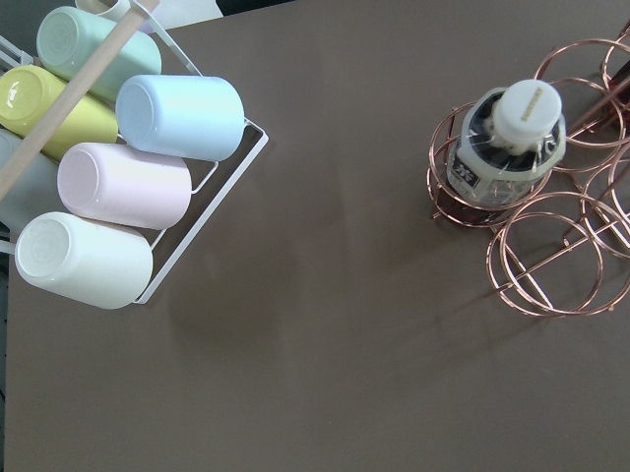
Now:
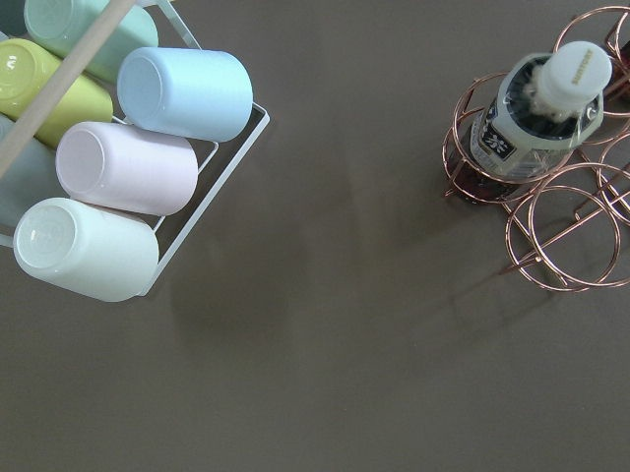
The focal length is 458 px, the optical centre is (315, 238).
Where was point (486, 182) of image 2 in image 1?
[467, 207]
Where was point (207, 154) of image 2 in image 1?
[207, 171]
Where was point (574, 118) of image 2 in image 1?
[533, 151]
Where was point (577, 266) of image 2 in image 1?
[564, 291]
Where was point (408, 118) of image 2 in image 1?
[401, 140]
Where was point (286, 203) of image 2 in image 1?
[280, 219]
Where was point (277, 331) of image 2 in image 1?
[265, 343]
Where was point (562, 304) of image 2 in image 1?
[549, 328]
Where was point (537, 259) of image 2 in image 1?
[510, 285]
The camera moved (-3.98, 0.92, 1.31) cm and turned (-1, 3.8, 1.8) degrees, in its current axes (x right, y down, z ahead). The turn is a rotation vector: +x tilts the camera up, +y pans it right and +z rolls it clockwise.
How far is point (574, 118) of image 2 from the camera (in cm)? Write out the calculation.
Same point in image 1: (533, 151)
Lens distortion: small
Corrected for the turn = (533, 151) rotated by (1, -3.8, -1.8) degrees = (495, 139)
Shift in x = 495 − 574 = -79 px
Pixels from centre = 495 − 315 = 180 px
Depth = (focal length × move right − pixels from centre × move ahead) / shift = (458 × (-3.98) − 180 × 1.31) / (-79) = (-1822.84 − 235.8) / (-79) = -2058.64 / (-79) = 26.1 cm
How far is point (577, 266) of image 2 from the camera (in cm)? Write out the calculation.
Same point in image 1: (564, 291)
Lens distortion: small
Corrected for the turn = (564, 291) rotated by (1, -3.8, -1.8) degrees = (527, 274)
Shift in x = 527 − 577 = -50 px
Pixels from centre = 527 − 315 = 212 px
Depth = (focal length × move right − pixels from centre × move ahead) / shift = (458 × (-3.98) − 212 × 1.31) / (-50) = (-1822.84 − 277.72) / (-50) = -2100.56 / (-50) = 42.0 cm
